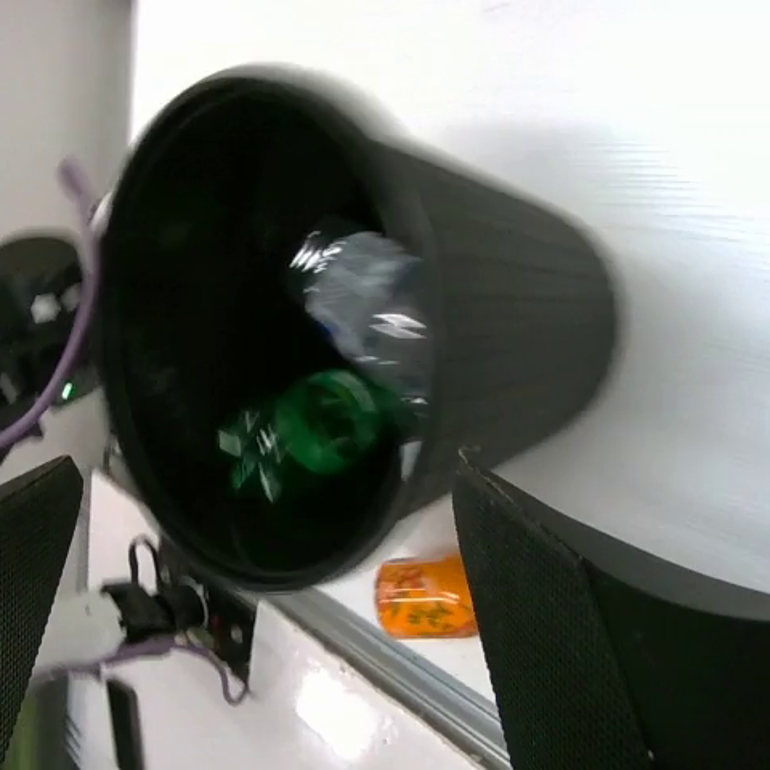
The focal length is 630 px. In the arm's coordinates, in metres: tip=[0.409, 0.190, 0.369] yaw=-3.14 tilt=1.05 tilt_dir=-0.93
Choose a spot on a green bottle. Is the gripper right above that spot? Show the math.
Green bottle: pixel (323, 422)
Spot straight below the gripper: (686, 380)
Error right in the image ≈ -0.160 m
Error up in the image ≈ -0.029 m
Image right, in the arm's axes = (cos(yaw), sin(yaw)) = (cos(-3.14), sin(-3.14)) = (-1.000, -0.002)
Image up, in the arm's axes = (-sin(yaw), cos(yaw)) = (0.002, -1.000)
Move = error right × image right + error up × image up = -0.160 × (-1.000, -0.002) + (-0.029) × (0.002, -1.000) = (0.160, 0.029) m
New position = tip + move = (0.409, 0.190) + (0.160, 0.029) = (0.569, 0.219) m
Length of the move = √(0.160² + 0.029²) = 0.163 m
Lined up (within 0.02 m)? 0.163 ≥ 0.02, so no
